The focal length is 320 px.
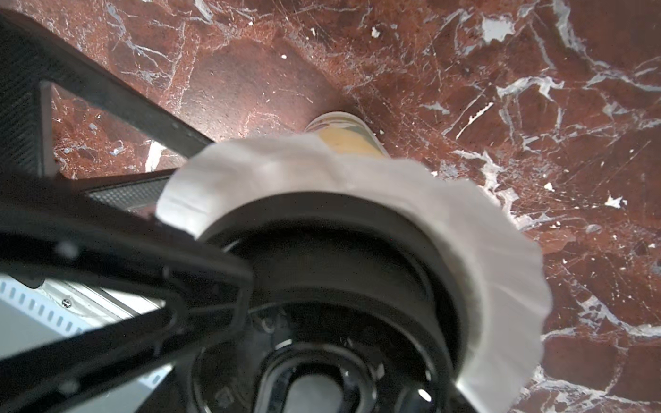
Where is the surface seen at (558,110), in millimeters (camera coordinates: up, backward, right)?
(64, -236, 159)

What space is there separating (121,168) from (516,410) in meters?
0.45

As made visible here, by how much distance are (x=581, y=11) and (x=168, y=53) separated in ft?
0.92

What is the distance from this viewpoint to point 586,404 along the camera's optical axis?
0.35m

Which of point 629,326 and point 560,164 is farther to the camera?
point 629,326

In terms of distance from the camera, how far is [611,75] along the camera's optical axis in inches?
8.93

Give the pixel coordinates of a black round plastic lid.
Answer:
(326, 208)

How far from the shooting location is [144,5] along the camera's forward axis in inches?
8.27

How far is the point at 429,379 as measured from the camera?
7.7 cm

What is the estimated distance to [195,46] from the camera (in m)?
0.22

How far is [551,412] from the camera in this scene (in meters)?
0.36

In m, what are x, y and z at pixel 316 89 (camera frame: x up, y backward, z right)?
(0.081, -0.232, -0.012)

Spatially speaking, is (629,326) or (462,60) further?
(629,326)

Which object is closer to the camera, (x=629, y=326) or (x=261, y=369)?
(x=261, y=369)

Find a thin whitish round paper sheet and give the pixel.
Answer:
[497, 261]

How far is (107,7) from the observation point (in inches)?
8.29

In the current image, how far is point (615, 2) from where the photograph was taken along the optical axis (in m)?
0.21

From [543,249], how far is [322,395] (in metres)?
0.27

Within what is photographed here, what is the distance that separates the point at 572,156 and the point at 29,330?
1.805ft
